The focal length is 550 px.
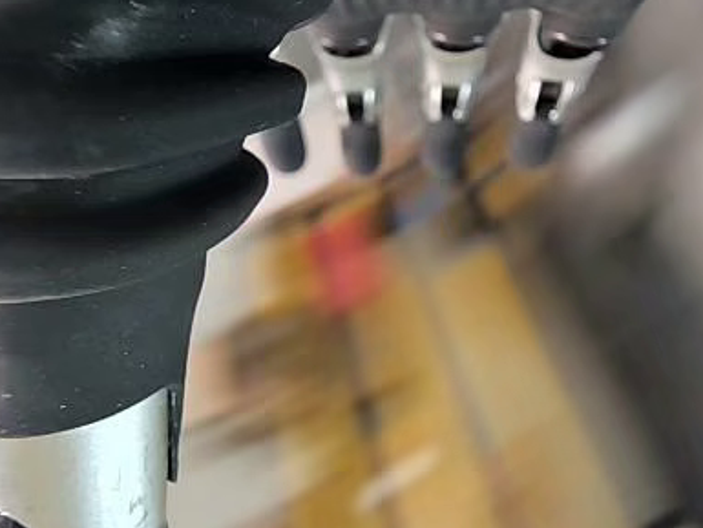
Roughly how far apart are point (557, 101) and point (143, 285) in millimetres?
130

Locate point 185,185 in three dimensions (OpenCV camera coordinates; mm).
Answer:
(-25, -12, 85)

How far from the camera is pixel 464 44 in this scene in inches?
4.90

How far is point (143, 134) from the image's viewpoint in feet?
0.225

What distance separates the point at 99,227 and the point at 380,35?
79 mm

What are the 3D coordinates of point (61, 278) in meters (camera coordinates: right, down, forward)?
(-0.041, 0.002, 0.080)

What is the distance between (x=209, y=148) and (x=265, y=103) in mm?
11

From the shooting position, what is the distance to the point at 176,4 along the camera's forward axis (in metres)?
0.063

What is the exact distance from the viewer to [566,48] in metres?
0.142

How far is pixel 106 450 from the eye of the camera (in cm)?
17.6

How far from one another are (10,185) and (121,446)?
0.132 m

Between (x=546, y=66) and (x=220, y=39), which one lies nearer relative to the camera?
(x=220, y=39)

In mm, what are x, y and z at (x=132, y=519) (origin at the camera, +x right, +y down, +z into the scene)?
(-77, 90, 204)

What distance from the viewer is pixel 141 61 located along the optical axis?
0.216ft

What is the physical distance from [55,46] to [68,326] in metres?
0.051

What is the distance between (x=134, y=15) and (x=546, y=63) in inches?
4.73

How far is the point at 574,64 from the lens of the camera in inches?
5.88

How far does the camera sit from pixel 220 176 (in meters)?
0.089

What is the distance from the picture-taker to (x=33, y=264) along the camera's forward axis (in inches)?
2.98
